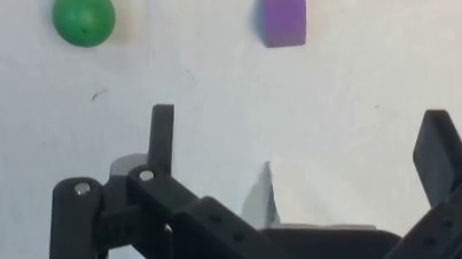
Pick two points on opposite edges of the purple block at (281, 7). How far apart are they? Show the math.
Real span ≈ 3.0 cm
Opposite edges: (261, 7), (305, 7)
Span in pixels = 305 - 261 = 44 px
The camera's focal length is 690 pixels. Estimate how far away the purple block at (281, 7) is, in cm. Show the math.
Distance from the camera = focal length · real span / span in pixels = 690 · 3.0 / 44 = 47.0 cm
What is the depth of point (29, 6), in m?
0.516
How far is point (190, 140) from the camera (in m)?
0.587
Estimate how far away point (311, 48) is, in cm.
52.4
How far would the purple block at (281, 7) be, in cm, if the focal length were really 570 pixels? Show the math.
Distance from the camera = focal length · real span / span in pixels = 570 · 3.0 / 44 = 38.9 cm
